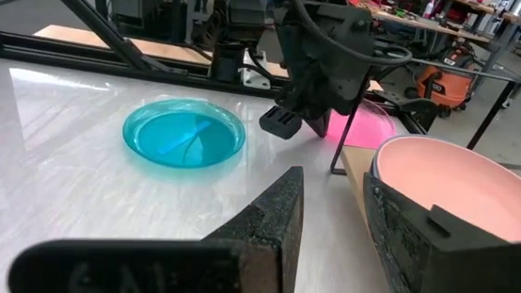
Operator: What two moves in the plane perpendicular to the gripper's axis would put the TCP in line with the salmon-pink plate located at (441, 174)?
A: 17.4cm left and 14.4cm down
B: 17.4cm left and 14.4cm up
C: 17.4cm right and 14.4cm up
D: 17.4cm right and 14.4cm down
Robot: D
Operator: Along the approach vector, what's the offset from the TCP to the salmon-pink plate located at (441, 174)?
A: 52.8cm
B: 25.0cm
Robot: B
